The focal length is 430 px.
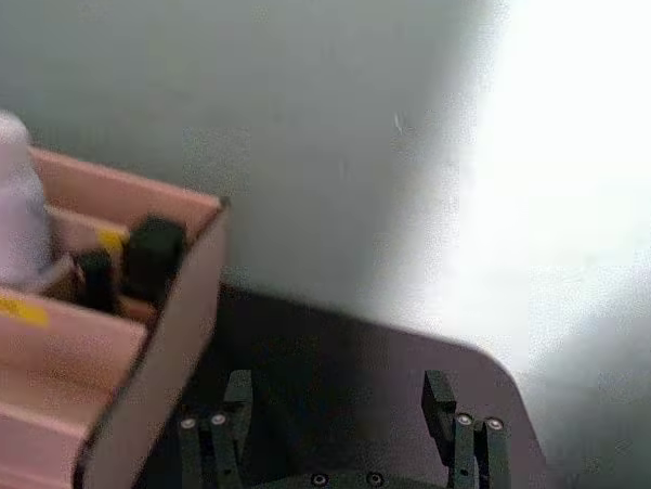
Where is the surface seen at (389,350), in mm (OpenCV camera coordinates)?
(64, 107, 428)

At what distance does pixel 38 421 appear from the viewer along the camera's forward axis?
0.20 m

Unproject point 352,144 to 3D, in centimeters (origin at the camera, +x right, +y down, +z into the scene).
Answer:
(2.4, -8.9, 38.4)

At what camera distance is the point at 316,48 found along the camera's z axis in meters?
0.34

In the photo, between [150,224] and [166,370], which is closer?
[150,224]

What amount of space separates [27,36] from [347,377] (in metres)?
0.41

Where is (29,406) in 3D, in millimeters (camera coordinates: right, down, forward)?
(-173, 94, 243)

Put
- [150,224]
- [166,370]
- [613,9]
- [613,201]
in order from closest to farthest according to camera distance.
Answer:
1. [150,224]
2. [166,370]
3. [613,9]
4. [613,201]

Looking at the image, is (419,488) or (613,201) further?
(613,201)

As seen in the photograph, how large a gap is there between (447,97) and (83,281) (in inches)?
11.99

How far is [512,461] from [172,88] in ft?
1.41

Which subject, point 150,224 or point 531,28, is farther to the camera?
point 531,28

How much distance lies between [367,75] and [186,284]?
0.729ft

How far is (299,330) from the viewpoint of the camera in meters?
0.42

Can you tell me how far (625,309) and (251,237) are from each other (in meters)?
0.41

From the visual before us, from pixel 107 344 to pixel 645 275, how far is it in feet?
1.62

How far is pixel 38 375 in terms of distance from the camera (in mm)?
264

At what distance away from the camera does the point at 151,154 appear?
0.40 meters

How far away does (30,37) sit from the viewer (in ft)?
1.17

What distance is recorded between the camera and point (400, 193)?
0.41 metres

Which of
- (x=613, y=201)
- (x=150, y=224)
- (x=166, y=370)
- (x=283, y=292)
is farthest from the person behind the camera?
(x=283, y=292)

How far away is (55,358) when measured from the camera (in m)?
0.26

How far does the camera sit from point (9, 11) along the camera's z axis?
349 mm
